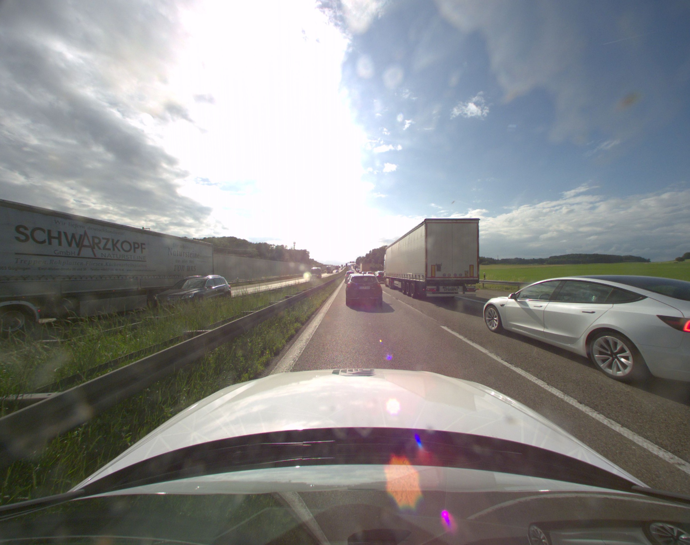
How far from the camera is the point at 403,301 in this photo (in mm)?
13605

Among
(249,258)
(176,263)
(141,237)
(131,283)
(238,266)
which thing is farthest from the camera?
(249,258)

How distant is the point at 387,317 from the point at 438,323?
184 cm

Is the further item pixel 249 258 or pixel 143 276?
pixel 249 258

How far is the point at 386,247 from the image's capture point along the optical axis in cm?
2540

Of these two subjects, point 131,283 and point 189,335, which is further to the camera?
point 131,283

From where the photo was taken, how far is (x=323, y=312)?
10.0m

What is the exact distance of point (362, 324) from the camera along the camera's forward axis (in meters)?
7.46

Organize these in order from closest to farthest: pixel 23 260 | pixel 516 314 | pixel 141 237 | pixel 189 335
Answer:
pixel 189 335, pixel 516 314, pixel 23 260, pixel 141 237

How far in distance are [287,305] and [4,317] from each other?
814 cm

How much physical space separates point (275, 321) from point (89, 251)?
928 cm

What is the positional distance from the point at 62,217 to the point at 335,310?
10320 mm

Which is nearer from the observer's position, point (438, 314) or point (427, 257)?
point (438, 314)

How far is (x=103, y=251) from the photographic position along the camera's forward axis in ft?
35.0

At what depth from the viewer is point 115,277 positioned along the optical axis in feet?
36.6

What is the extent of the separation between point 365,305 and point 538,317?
7657 mm

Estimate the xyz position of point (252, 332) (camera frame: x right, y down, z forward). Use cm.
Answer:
(-185, 115, 491)

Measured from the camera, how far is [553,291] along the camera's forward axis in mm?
4740

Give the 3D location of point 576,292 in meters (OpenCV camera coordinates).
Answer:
(4.01, 0.37, 4.56)

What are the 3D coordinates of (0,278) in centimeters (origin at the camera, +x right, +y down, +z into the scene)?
(-1012, 22, 747)

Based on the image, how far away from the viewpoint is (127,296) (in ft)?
40.5

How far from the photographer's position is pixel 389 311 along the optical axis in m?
9.95

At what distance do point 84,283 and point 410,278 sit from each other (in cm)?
1478
